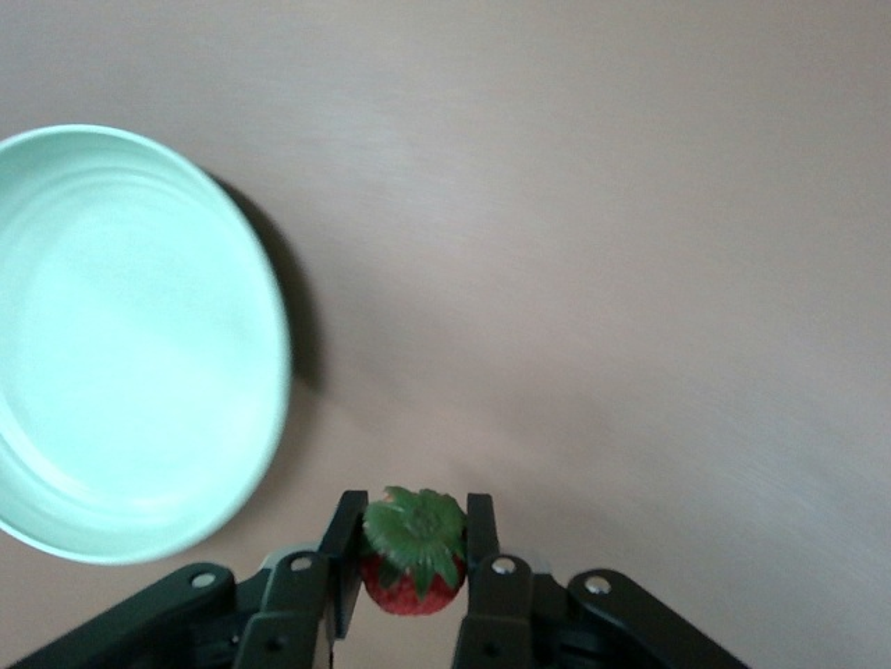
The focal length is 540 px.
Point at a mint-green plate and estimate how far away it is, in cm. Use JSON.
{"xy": [146, 365], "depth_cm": 26.1}
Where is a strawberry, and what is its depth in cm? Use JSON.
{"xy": [412, 567], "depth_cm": 13.4}
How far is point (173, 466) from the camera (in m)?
0.258
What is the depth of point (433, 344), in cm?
24.3
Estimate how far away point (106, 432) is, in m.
0.265
